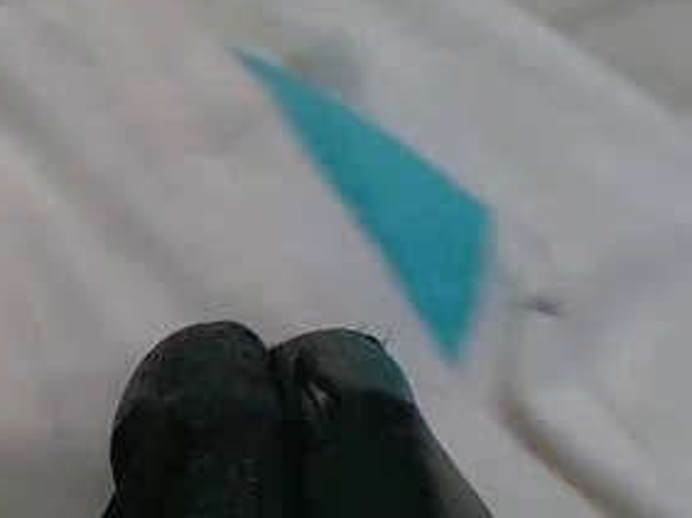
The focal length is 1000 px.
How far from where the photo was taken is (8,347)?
0.112 m

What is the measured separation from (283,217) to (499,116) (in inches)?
1.73

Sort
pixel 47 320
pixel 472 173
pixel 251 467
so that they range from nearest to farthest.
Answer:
pixel 251 467
pixel 47 320
pixel 472 173

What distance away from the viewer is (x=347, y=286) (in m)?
0.117

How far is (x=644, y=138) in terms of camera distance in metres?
0.150

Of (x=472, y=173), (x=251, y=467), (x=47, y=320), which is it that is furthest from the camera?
(x=472, y=173)

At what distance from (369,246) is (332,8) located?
59 millimetres

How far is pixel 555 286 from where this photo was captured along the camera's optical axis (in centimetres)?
12.9

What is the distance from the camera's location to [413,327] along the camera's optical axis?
0.389 feet

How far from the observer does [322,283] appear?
116 mm

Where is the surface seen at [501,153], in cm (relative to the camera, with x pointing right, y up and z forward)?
(2.1, 1.4, 14.3)

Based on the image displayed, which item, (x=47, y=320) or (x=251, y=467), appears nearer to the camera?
(x=251, y=467)

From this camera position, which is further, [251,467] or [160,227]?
[160,227]

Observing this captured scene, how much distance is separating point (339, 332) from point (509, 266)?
1.35 inches

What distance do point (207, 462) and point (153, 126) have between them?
6.9 cm

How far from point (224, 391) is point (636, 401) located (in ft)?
0.194

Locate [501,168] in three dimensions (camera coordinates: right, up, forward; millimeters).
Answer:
(21, 12, 140)

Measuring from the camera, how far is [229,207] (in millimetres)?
119

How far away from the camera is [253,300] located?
112 mm

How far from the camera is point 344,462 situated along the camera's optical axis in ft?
0.237

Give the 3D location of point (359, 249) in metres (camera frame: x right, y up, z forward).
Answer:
(0.001, 0.001, 0.121)

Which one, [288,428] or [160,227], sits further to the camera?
[160,227]

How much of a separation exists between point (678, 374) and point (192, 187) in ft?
0.201
